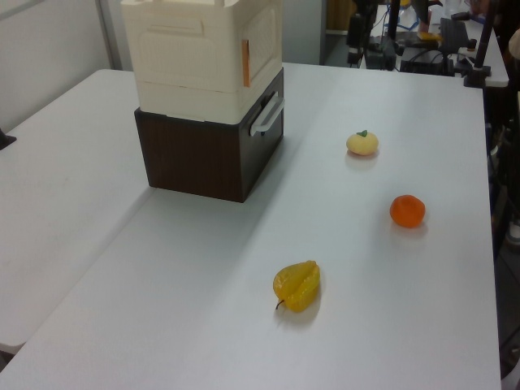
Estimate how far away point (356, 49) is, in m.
0.986
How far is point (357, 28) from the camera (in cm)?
94.8
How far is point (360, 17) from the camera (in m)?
0.939
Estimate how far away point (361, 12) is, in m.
0.960
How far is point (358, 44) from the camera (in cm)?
96.1
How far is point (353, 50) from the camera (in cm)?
99.6
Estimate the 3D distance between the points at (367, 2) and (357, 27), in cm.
4.9
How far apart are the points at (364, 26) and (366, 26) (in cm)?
0.8
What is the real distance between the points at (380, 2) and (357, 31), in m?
0.072
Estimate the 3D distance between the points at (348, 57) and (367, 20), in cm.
7.7
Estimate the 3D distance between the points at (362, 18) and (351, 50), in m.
0.072
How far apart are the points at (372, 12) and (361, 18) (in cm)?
7.4
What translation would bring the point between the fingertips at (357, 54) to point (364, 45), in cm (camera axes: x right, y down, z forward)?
2.0, -2.8, 2.8
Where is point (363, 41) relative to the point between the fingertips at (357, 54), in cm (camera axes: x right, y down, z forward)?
1.7, -3.5, 2.4
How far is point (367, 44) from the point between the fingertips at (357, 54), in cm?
4.6
